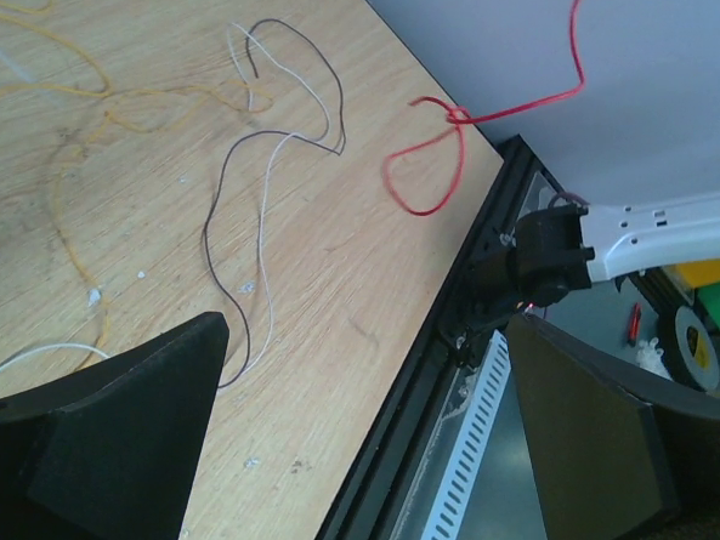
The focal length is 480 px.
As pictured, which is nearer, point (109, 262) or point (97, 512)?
point (97, 512)

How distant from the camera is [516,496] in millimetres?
505

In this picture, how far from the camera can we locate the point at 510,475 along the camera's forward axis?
1.670 feet

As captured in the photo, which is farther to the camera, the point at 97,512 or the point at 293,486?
the point at 293,486

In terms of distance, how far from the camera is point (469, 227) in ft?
2.022

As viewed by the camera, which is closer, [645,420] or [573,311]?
[645,420]

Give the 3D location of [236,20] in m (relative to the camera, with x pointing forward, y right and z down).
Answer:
(0.503, -0.131, -0.266)

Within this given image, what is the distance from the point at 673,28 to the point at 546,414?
2.199 feet

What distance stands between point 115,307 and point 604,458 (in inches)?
13.49

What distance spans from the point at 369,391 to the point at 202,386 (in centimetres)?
33.5

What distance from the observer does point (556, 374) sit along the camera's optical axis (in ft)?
0.355

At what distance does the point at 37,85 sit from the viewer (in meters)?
0.365

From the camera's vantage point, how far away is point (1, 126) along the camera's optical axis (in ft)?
1.121

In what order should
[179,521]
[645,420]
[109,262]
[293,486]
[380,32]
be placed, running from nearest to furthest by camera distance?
[645,420] < [179,521] < [109,262] < [293,486] < [380,32]

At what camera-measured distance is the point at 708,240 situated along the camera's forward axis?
40.3 centimetres

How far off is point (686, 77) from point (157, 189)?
0.658m

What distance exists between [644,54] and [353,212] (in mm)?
450

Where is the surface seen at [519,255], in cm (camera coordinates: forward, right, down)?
(48.8, 16.4, -1.5)

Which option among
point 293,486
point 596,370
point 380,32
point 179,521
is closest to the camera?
point 596,370

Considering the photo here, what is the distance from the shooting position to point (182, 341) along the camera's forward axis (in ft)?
0.379

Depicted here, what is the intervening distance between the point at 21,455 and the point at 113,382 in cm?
2.6

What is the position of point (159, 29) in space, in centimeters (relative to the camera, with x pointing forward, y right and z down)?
(44.5, -18.8, -22.6)

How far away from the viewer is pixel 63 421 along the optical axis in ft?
0.233
